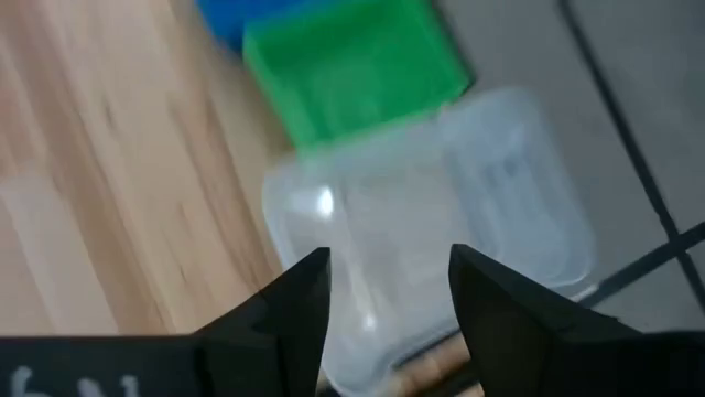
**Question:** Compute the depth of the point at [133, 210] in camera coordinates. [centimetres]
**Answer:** 33.5 centimetres

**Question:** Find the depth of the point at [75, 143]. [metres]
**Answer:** 0.329 metres

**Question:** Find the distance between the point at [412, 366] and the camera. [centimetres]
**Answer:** 35.1 centimetres

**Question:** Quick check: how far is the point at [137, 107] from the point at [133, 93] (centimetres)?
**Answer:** 1.5 centimetres

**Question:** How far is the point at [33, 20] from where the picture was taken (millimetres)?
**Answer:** 332 millimetres

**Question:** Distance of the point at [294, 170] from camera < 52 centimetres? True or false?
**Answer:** true

